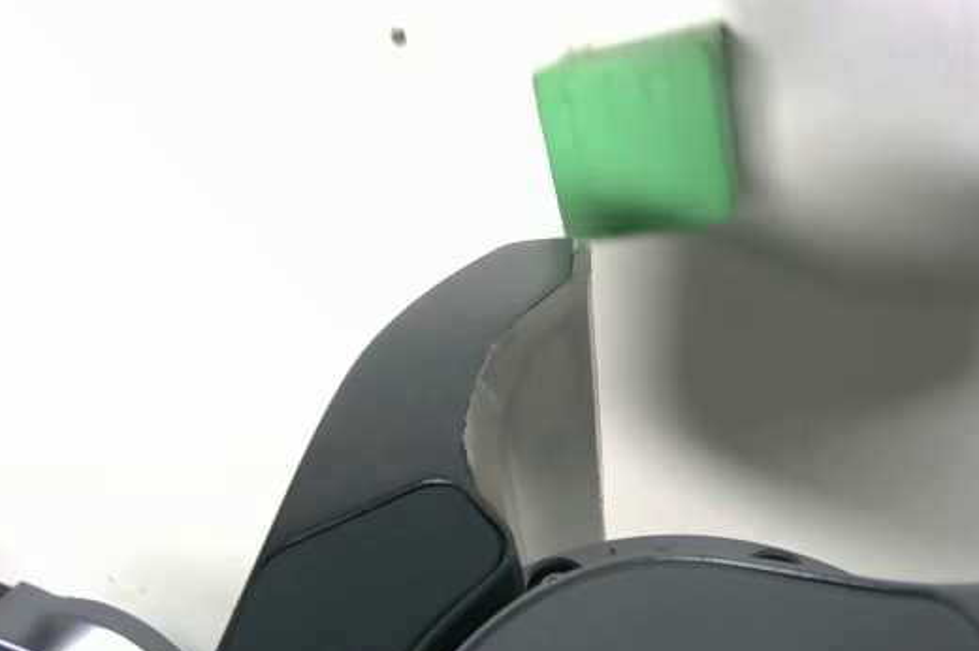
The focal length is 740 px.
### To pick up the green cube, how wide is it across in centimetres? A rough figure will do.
~4 centimetres

